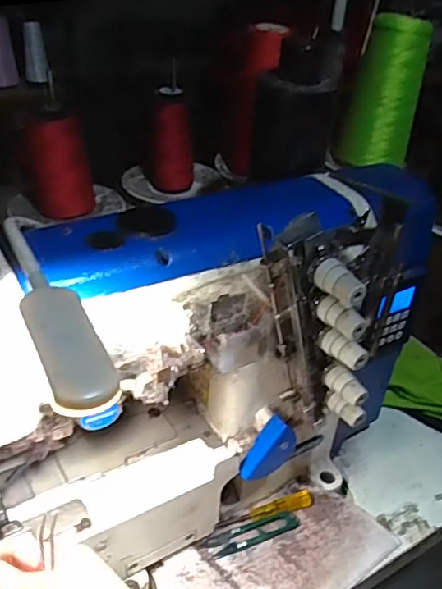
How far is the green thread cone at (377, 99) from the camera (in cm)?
70.1
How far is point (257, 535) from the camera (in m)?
0.573
